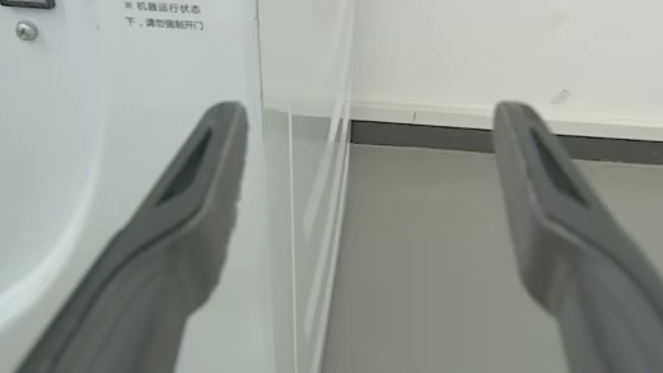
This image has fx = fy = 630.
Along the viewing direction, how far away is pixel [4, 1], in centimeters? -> 25.6cm.
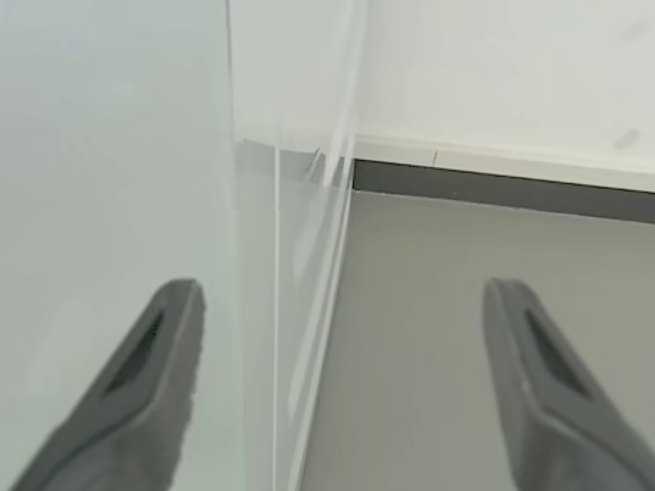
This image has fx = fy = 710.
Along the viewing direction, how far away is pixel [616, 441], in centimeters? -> 8.0cm.
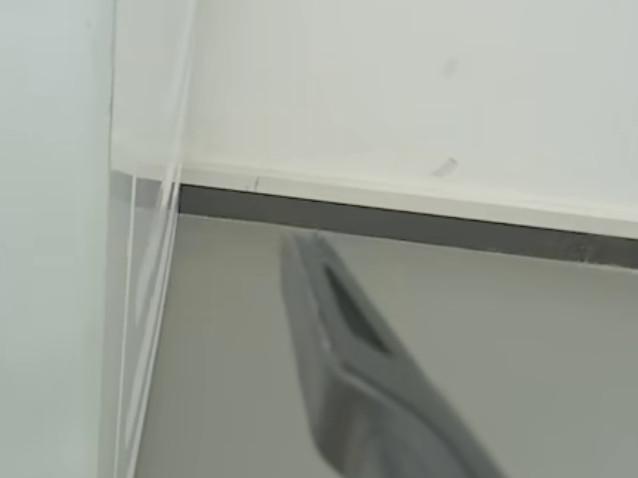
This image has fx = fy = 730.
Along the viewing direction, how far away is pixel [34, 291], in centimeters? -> 22.2cm.
